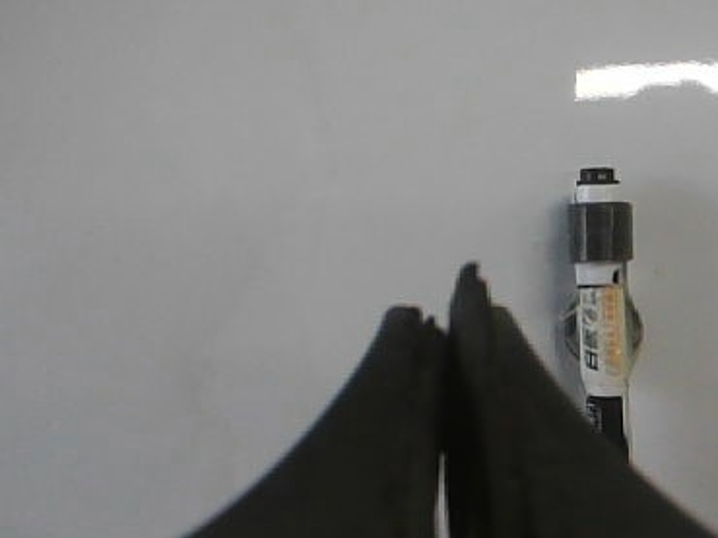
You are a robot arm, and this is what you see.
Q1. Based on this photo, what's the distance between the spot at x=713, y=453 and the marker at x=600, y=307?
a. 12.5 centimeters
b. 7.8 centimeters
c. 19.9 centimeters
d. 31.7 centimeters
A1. b

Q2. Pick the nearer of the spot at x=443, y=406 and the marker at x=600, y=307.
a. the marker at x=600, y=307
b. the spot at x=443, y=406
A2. b

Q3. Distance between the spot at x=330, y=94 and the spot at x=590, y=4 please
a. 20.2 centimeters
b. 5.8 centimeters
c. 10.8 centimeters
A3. c

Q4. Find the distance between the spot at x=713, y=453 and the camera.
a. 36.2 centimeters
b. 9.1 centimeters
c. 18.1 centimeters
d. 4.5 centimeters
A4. a

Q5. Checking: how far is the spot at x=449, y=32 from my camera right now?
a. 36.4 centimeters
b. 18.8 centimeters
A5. a

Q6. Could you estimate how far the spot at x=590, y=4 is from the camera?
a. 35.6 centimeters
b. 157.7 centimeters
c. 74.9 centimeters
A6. a

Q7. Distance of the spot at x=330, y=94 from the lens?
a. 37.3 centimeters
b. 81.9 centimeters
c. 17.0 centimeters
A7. a

